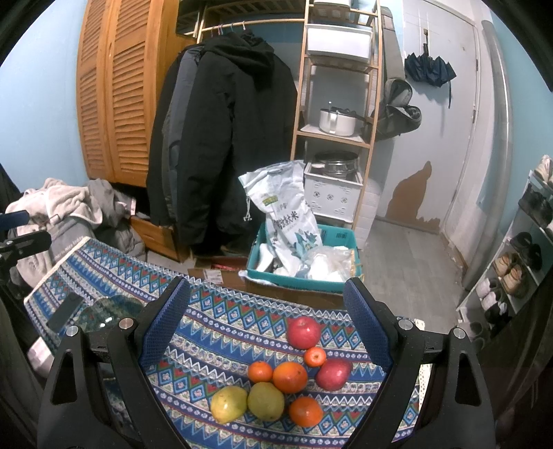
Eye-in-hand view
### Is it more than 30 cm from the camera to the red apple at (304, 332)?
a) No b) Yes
b

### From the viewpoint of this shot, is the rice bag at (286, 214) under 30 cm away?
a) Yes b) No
b

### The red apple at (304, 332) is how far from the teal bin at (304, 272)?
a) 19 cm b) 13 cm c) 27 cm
c

